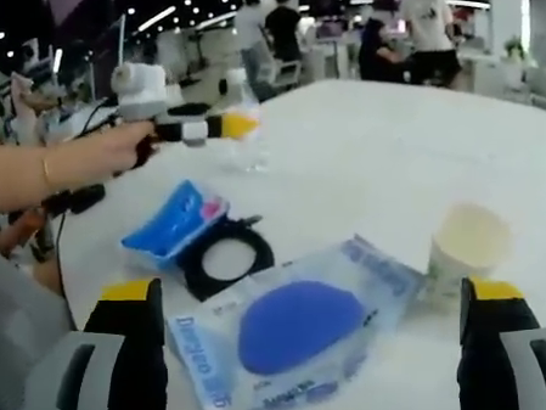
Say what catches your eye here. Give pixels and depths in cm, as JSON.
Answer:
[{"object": "paper cup", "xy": [462, 247], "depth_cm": 14.7}]

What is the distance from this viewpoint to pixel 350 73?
3356 mm

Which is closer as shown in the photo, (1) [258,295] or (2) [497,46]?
(1) [258,295]

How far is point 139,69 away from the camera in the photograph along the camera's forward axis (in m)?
0.243

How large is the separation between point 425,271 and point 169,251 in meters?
0.268

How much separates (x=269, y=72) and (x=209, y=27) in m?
2.741

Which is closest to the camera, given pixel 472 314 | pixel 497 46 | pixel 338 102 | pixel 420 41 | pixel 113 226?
pixel 472 314

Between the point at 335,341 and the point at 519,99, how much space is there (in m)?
3.083

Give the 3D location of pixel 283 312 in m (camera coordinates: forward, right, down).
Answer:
(0.214, 0.007, 0.094)

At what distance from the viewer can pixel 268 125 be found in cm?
64.4

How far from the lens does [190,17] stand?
3972 millimetres

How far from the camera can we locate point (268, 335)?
7.79 inches

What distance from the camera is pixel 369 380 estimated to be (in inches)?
6.12

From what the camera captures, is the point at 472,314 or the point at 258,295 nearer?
the point at 472,314

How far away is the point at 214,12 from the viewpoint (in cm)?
399.7

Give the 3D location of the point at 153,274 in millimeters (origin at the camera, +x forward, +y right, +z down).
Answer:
(287, -148, 88)

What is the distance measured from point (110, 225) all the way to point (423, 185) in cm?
51.1

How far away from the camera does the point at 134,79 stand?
0.243 metres
